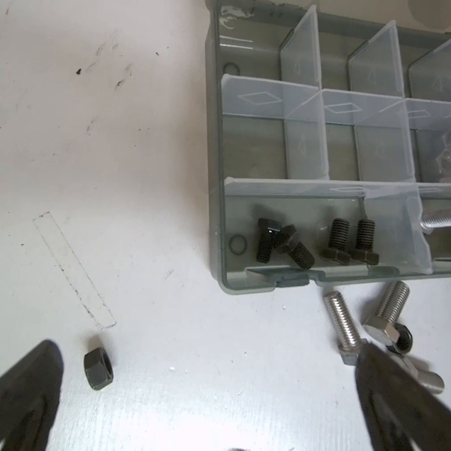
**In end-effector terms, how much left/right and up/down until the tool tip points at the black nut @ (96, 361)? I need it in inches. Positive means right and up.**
(-2.8, -3.5)

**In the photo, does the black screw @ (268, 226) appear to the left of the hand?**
No

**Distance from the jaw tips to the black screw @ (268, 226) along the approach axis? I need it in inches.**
5.3

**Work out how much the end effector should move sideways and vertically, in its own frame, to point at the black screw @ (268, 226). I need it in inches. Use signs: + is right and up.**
(1.8, -1.6)

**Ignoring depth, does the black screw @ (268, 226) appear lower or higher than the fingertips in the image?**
Higher

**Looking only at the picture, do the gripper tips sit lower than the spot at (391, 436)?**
No

